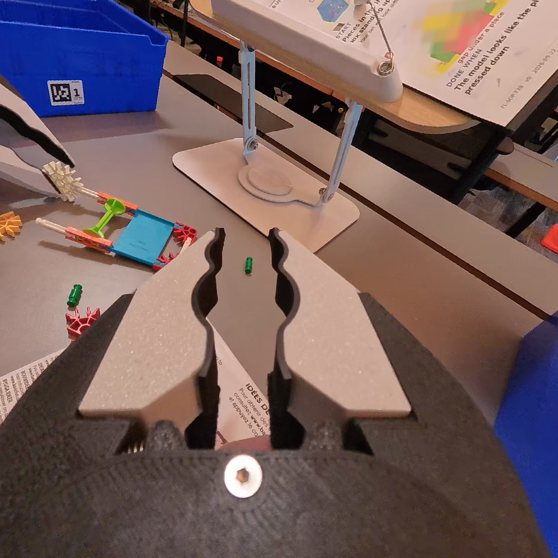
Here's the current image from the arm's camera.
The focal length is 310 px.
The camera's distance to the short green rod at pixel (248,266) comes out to thirty centimetres.
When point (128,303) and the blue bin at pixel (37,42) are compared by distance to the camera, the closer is point (128,303).
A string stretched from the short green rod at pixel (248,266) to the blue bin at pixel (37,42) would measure thirty-four centimetres.
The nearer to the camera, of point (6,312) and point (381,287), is point (6,312).
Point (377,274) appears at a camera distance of thirty-six centimetres.
